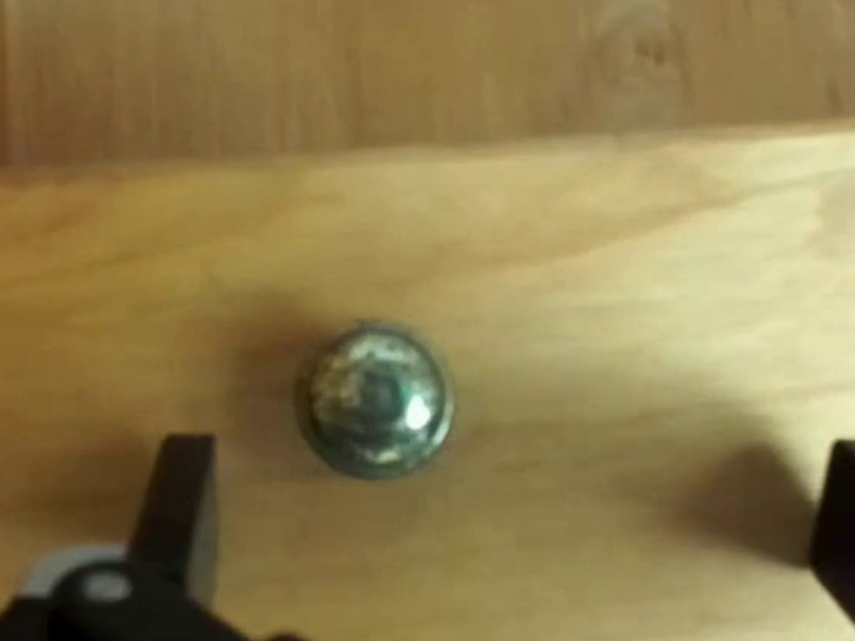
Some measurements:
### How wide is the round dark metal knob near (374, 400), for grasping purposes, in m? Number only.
0.022

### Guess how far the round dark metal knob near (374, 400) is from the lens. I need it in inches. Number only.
6.2

